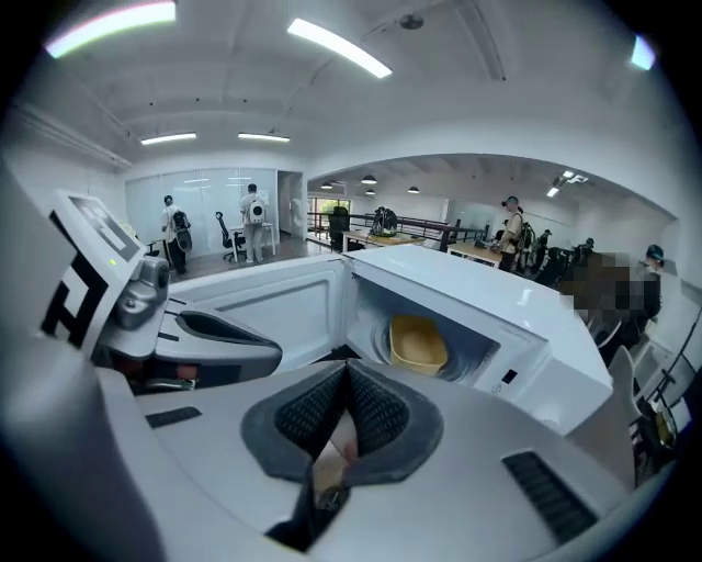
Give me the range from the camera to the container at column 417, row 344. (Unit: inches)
Approximately 15 in.
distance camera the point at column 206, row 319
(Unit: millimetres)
Looks like 113 mm.
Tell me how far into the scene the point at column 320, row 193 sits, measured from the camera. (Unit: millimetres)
4896 mm from the camera.
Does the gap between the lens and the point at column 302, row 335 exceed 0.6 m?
no
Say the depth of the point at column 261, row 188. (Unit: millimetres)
About 4116 mm from the camera.
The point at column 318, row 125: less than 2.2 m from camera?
no
